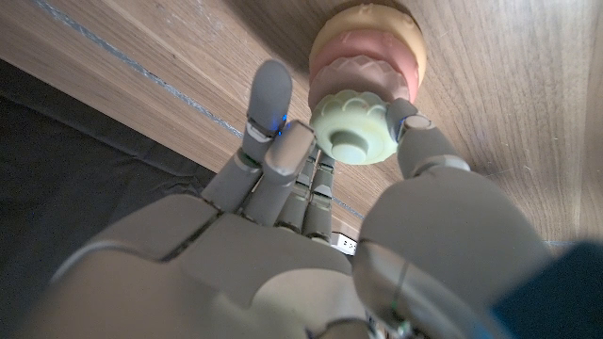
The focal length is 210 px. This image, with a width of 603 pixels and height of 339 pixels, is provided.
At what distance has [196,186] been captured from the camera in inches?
21.04

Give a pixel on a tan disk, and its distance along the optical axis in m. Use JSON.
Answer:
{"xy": [366, 19], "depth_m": 0.134}

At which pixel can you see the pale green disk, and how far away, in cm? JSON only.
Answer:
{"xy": [355, 131], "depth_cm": 12.8}

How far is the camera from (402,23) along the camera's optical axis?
0.133m

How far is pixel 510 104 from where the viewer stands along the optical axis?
174mm

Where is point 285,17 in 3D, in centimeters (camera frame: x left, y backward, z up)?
(1.5, -16.4, 11.5)

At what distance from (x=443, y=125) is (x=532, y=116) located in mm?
63

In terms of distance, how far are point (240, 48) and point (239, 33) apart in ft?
0.049

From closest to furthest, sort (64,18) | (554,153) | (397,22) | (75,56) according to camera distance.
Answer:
(397,22), (554,153), (64,18), (75,56)

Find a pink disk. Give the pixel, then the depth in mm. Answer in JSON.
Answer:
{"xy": [363, 80], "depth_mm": 126}

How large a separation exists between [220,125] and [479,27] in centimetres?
32.3

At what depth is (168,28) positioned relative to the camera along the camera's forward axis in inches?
8.06

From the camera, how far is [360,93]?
121mm

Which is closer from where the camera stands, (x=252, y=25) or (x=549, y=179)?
(x=252, y=25)

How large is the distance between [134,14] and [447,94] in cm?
29.8

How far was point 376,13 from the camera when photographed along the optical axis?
13.3 cm

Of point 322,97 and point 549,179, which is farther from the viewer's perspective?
point 549,179

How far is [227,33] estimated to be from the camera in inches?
7.51

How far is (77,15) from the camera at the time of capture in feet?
0.733

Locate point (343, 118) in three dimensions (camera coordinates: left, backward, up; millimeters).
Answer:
(-23, -124, 32)
